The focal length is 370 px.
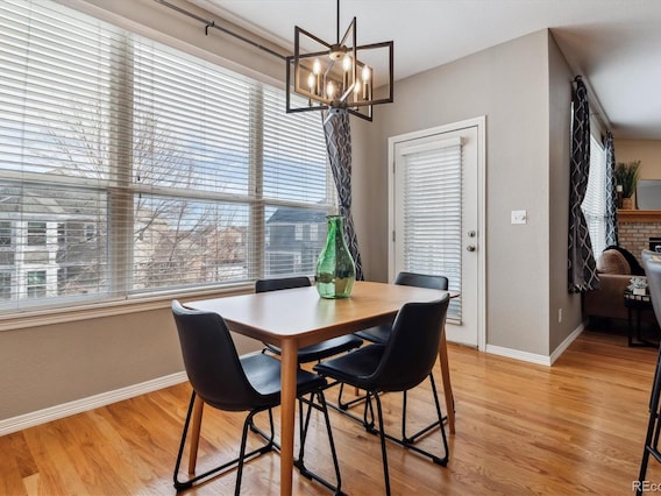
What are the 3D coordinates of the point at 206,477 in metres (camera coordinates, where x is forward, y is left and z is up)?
(1.62, 0.53, -0.99)

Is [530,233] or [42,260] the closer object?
[42,260]

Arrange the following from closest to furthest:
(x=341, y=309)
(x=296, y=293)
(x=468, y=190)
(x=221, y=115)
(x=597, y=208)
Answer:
(x=341, y=309) → (x=296, y=293) → (x=221, y=115) → (x=468, y=190) → (x=597, y=208)

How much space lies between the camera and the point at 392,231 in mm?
4089

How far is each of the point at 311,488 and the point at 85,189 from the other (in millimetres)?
2052

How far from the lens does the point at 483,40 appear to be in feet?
10.5

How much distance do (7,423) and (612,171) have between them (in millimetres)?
7132

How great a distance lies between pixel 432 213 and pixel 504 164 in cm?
81

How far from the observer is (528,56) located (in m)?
3.10

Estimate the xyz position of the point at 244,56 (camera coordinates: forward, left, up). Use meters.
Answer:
(3.06, 0.70, 1.56)

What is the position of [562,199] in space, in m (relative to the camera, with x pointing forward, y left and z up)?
(3.35, -2.10, 0.44)

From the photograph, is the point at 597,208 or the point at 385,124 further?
the point at 597,208

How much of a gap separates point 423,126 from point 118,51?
271 cm

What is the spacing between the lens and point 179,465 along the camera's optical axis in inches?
63.7

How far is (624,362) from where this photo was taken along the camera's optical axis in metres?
3.06

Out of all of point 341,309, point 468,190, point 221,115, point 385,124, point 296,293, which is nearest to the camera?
point 341,309

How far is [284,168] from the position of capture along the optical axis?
3.42m

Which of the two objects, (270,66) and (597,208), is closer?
(270,66)

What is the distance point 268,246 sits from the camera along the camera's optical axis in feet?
10.8

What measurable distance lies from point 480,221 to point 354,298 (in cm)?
199

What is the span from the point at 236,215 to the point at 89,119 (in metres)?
1.16

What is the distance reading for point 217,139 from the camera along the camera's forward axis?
9.46ft

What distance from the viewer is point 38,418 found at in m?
2.07
